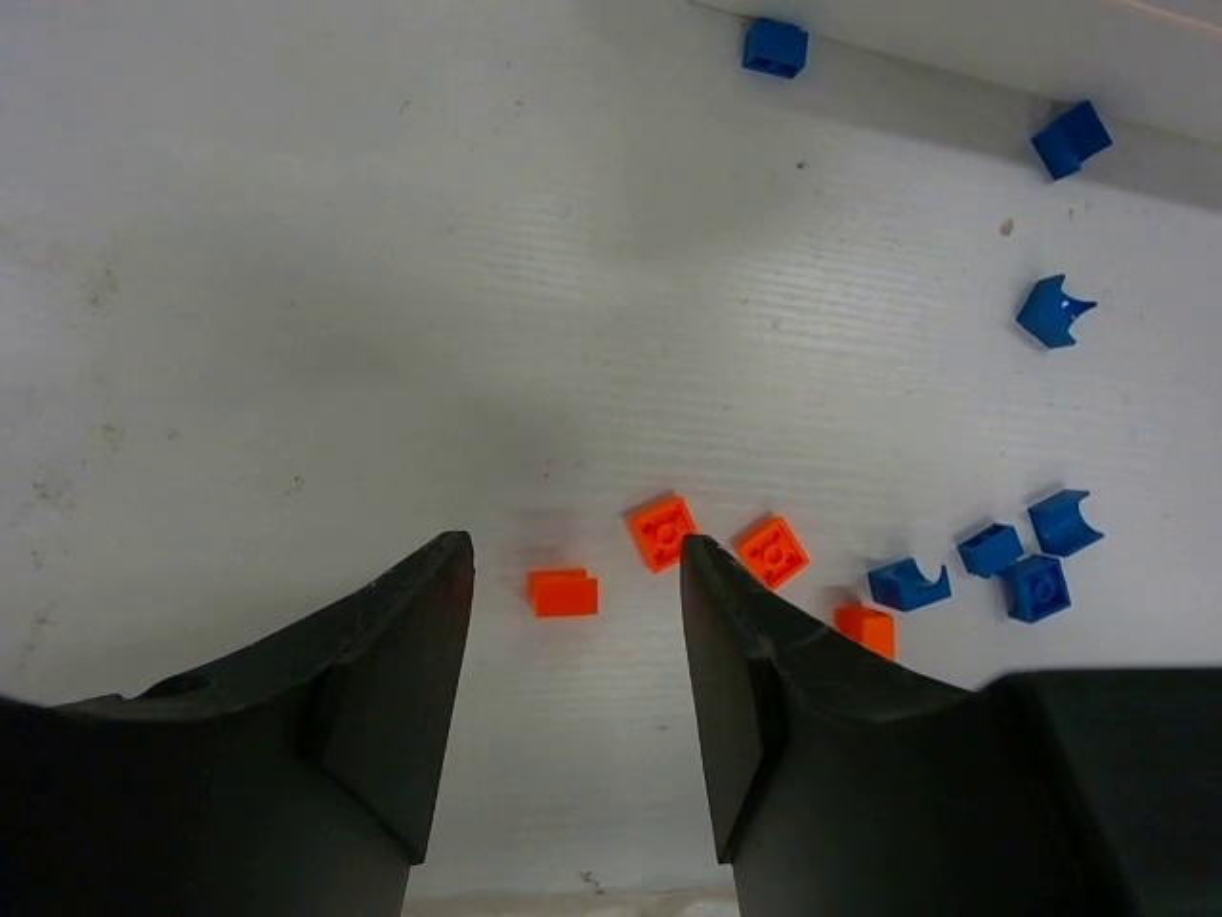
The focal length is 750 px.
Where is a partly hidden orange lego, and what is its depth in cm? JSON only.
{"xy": [659, 526], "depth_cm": 20.3}
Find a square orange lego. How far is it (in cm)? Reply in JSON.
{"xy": [770, 549], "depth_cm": 21.0}
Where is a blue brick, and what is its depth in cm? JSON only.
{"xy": [774, 48], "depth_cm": 20.5}
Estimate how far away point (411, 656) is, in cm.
10.4
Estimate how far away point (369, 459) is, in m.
0.19
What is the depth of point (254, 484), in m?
0.18
